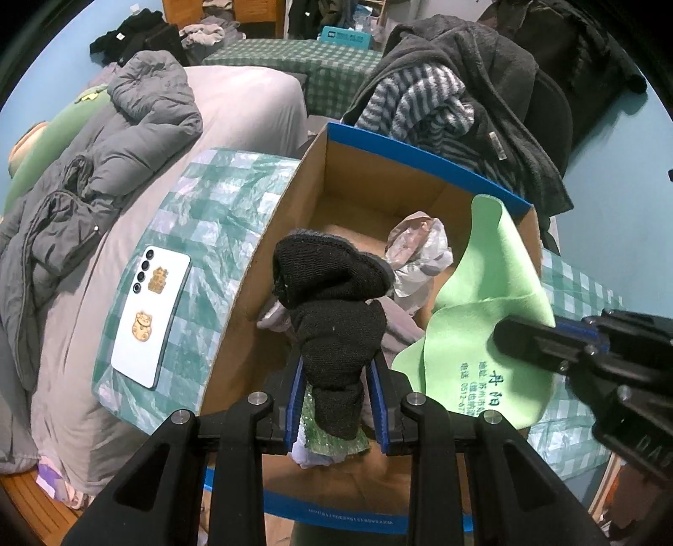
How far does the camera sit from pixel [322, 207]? Roughly 29.8 cm.
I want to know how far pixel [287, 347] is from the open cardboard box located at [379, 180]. Roughly 19.5 cm.
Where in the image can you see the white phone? [149, 323]
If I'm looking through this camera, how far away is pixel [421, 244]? Roughly 20.6 cm.
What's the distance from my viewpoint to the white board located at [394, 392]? I don't see a white board.
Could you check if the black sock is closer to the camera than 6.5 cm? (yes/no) No.
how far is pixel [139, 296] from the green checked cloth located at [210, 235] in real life Roughly 11.8 cm.
